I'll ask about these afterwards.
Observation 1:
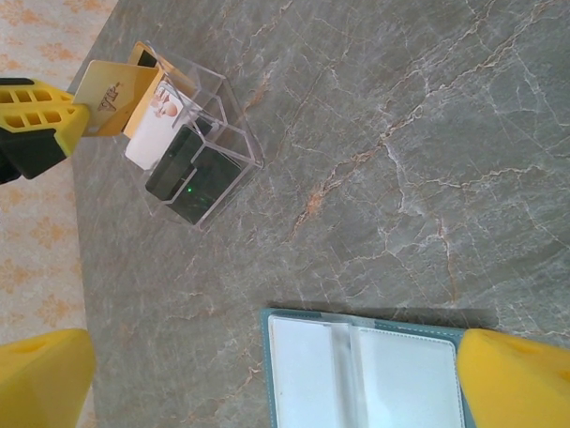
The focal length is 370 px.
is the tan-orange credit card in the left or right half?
Left.
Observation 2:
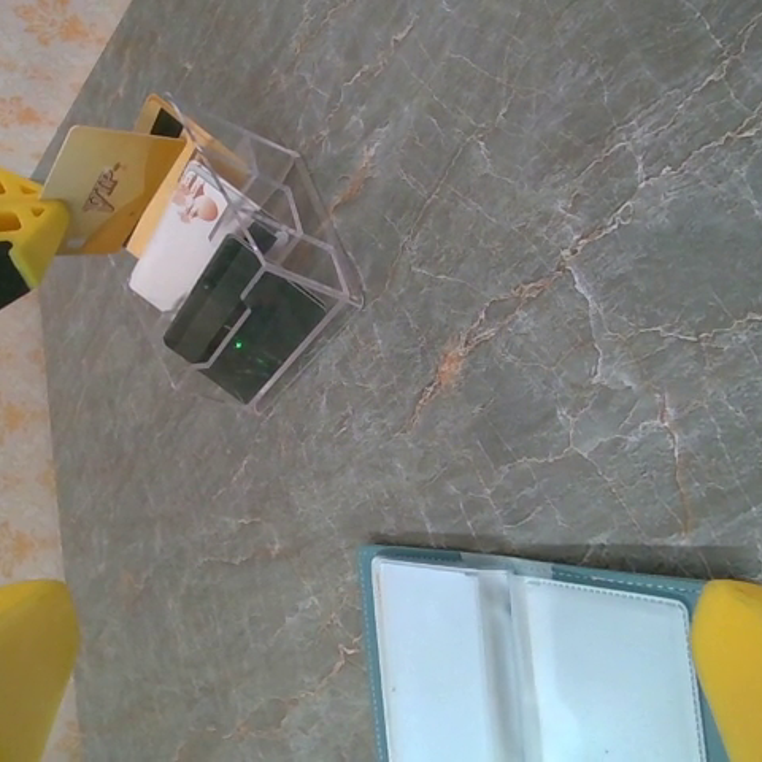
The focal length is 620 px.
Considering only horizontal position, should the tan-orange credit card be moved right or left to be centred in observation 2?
Right.
